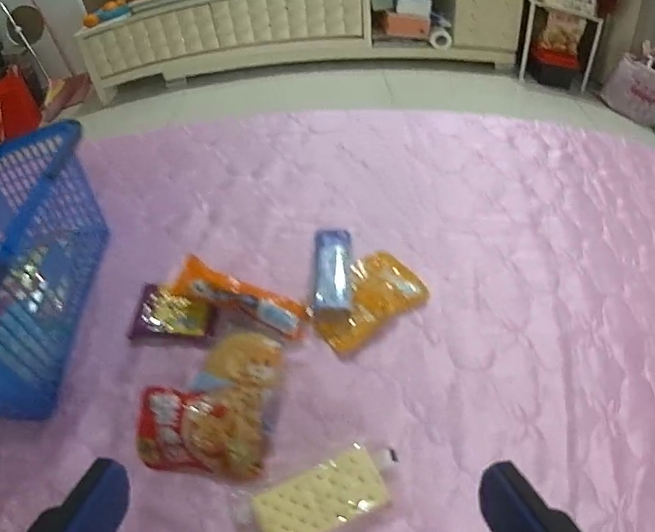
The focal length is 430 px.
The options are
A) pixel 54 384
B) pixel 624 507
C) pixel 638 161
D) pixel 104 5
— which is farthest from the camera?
pixel 104 5

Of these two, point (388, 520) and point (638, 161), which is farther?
point (638, 161)

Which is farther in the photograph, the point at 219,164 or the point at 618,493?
the point at 219,164

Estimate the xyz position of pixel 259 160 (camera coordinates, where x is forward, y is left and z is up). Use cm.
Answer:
(40.3, 6.5, 10.4)

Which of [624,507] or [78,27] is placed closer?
[624,507]

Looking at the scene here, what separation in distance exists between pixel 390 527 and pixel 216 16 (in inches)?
58.79

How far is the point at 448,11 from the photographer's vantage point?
4.132 feet

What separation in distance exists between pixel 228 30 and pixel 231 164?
45.68 inches

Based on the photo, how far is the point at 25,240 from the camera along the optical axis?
0.783 ft

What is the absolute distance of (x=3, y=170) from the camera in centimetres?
32.5

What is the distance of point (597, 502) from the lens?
0.654ft

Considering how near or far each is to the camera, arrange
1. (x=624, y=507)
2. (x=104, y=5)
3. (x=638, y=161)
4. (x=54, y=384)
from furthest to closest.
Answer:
(x=104, y=5), (x=638, y=161), (x=54, y=384), (x=624, y=507)

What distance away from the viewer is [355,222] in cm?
33.9

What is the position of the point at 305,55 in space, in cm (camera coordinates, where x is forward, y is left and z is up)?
(137.1, 6.9, 75.1)

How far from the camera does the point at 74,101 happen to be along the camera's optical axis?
1.521 meters

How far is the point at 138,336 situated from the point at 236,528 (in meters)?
0.159

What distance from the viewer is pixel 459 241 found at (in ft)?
1.048

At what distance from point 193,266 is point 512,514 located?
10.63 inches

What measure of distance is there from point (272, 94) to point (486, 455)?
1297 mm

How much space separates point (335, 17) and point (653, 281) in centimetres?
132.0

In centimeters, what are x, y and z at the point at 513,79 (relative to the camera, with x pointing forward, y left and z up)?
(135.9, -67.9, 71.3)

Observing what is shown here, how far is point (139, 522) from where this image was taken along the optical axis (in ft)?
0.686

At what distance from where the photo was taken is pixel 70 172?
307mm
